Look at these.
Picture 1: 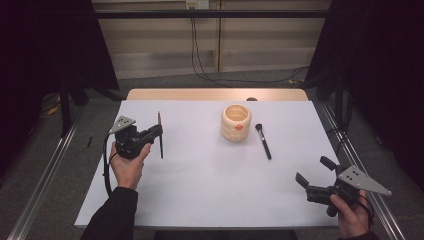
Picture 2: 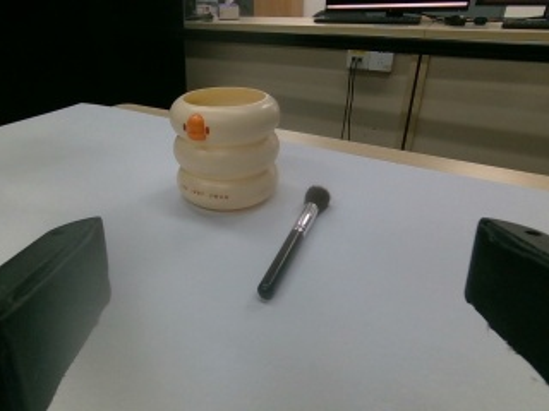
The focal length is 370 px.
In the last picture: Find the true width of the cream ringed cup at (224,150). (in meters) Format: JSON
{"result_m": 0.097}
